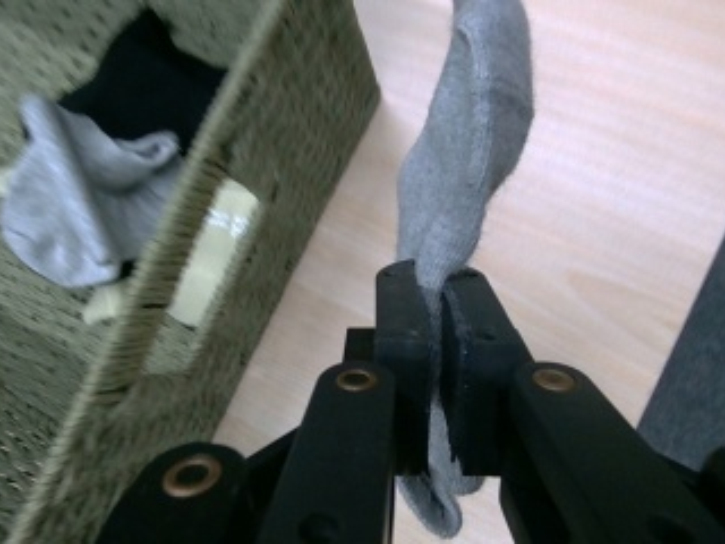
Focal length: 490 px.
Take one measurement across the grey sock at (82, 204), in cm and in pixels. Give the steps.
Real size ≈ 8.1 cm
Edges: (61, 285), (102, 131)
Size in pixels = √((102 − 61)² + (285 − 131)²) = 159 px
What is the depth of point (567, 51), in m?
0.259
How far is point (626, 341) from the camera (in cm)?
24.1
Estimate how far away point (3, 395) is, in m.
0.288
